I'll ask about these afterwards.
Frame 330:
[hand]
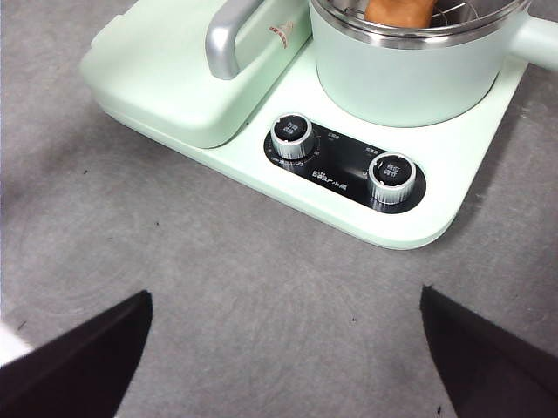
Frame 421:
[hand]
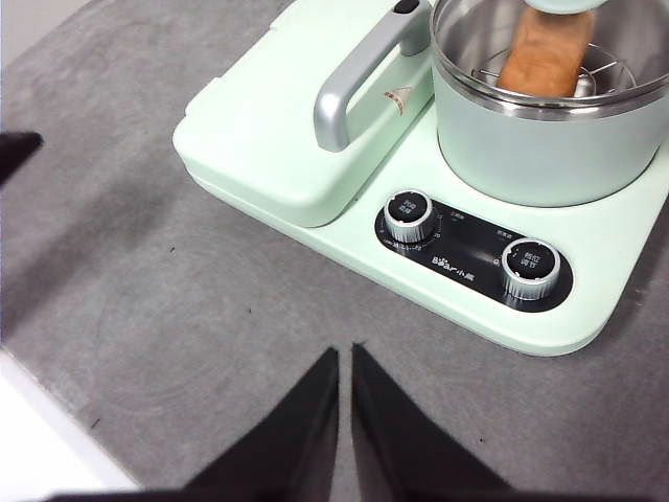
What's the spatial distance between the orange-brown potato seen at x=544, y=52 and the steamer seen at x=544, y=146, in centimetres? 6.1
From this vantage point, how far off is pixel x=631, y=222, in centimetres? 29.9
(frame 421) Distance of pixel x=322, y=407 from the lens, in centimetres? 8.9
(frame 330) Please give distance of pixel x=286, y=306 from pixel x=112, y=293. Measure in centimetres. 15.6
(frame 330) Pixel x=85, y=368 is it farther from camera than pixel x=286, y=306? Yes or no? No.
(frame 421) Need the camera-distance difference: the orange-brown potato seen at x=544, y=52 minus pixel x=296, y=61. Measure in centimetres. -12.1
